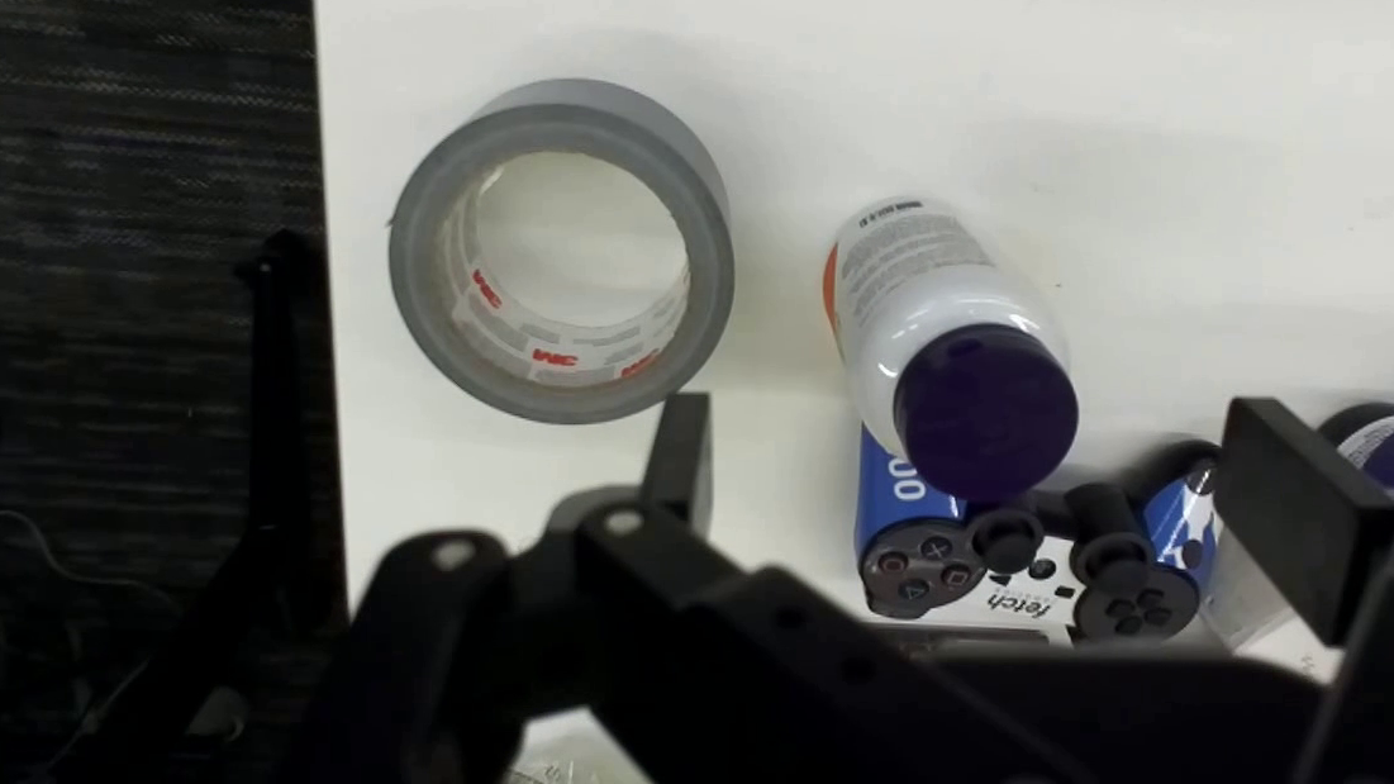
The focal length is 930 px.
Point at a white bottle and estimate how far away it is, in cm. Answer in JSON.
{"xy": [951, 348], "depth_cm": 23.8}
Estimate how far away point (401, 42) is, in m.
0.298
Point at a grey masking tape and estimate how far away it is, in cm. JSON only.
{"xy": [562, 374], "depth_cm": 30.6}
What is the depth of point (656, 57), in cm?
30.6
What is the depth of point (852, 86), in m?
0.315
